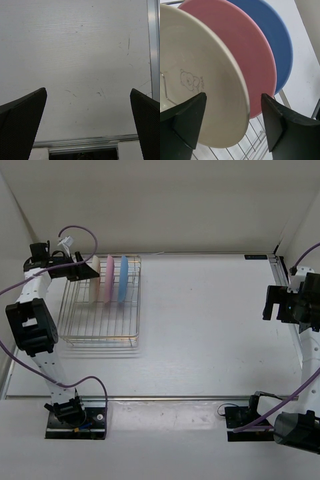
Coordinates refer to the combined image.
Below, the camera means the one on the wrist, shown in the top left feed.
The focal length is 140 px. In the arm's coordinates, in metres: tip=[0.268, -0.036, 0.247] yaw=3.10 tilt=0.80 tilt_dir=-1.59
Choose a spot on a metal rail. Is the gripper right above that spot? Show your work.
Metal rail: pixel (157, 41)
Spot straight below the gripper: (93, 74)
Gap right in the image ≈ 0.179 m
Gap up in the image ≈ 0.095 m
Image right, in the arm's axes = (cos(yaw), sin(yaw)) = (cos(3.10), sin(3.10)) = (-0.999, 0.042)
Image up, in the arm's axes = (-sin(yaw), cos(yaw)) = (-0.042, -0.999)
Move = gap right × image right + gap up × image up = 0.179 × (-0.999, 0.042) + 0.095 × (-0.042, -0.999) = (-0.183, -0.087) m
Goal = tip + move = (0.268, -0.036) + (-0.183, -0.087) = (0.085, -0.123) m
Length of the move = √((-0.183)² + (-0.087)²) = 0.203 m
Lined up (within 0.02 m)? 0.203 ≥ 0.02, so no
